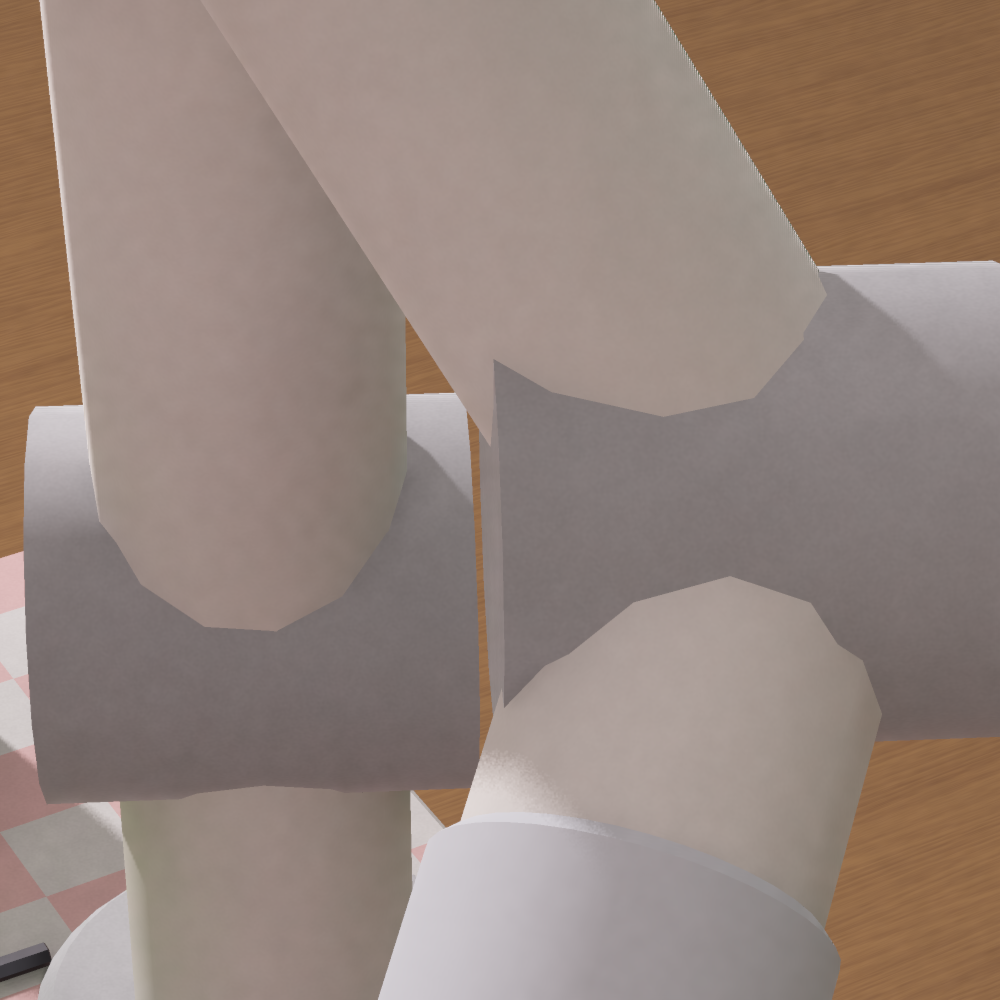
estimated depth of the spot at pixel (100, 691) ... 0.714 metres
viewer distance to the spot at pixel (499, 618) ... 0.601 metres
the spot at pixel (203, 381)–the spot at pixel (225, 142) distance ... 0.058 metres
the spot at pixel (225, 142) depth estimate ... 0.616 metres
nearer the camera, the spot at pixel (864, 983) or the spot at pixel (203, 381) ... the spot at pixel (203, 381)
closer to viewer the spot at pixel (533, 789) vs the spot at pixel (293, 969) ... the spot at pixel (533, 789)
